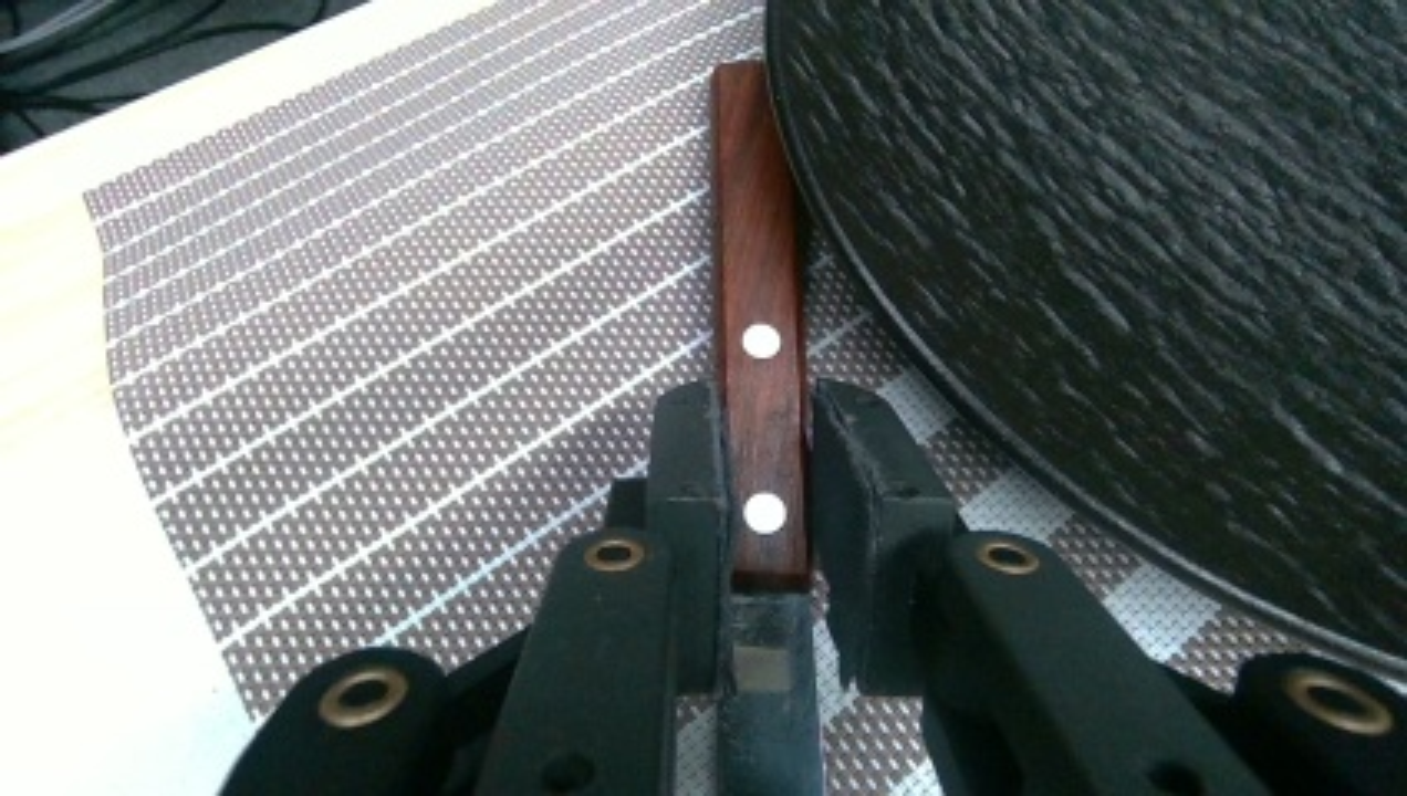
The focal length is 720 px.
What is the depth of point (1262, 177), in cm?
12.7
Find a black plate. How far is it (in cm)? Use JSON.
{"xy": [1100, 174], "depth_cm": 12.5}
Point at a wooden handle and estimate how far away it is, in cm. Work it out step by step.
Position in the image: (758, 343)
Edge pixels: (719, 328), (802, 325)
Size in the image = √((802 - 719)² + (328 - 325)²) = 83 px
Physical size ≈ 1.1 cm
Depth = focal length · physical size / size in the image = 720 · 1.1 / 83 = 9.5 cm
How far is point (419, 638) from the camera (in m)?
0.103
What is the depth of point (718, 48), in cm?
15.5
